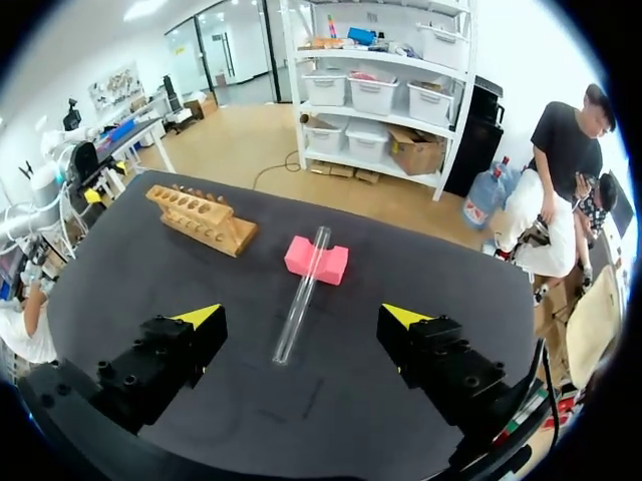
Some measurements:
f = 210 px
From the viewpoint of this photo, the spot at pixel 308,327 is 0.9 ft away.
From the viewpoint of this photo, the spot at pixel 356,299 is 0.9 ft away.
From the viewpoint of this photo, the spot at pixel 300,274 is 1.0 ft away.
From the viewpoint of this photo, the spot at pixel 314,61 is 4.5 ft away.
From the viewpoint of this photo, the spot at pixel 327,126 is 4.8 ft away.
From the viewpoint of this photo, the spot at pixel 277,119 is 8.5 ft away.
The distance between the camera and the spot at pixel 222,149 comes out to 7.3 ft.
